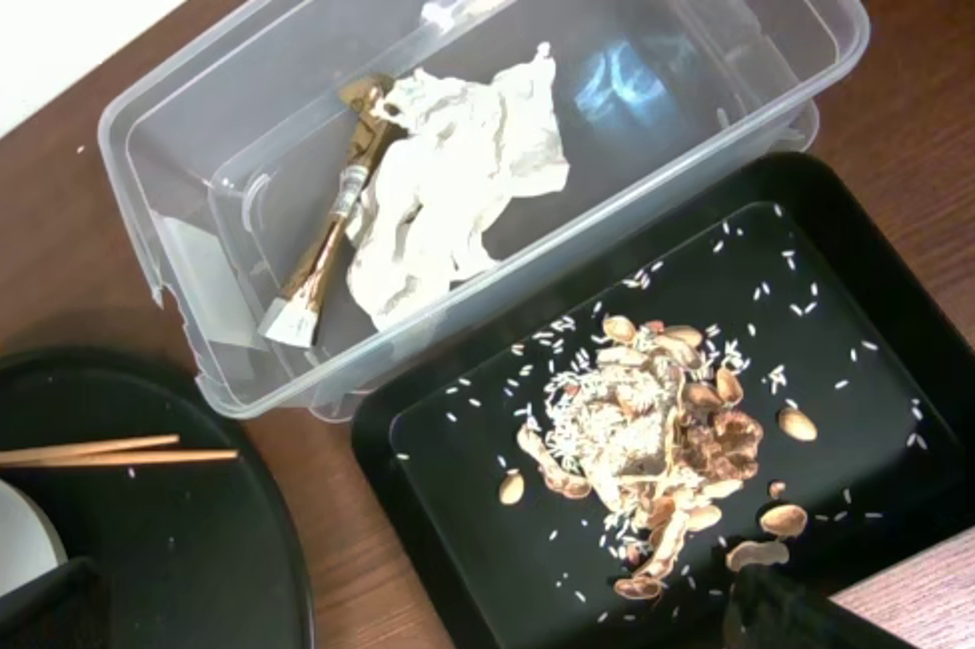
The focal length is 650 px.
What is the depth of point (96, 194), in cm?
46.2
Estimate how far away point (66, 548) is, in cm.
42.4
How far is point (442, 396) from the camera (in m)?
0.38
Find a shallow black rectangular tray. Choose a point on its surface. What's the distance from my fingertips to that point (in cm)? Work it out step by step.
Where the fingertips would meet: at (414, 596), depth ≈ 9.5 cm
Shallow black rectangular tray: at (566, 648), depth ≈ 34.2 cm
Forward = object depth - fingertip depth = 34.2 - 9.5 = 24.7 cm
Right of the fingertips ≈ 8.0 cm
Down from the fingertips ≈ 11.9 cm
Straight-line distance = √(forward² + right² + down²) = √(24.7² + 8.0² + 11.9²) = 28.6 cm
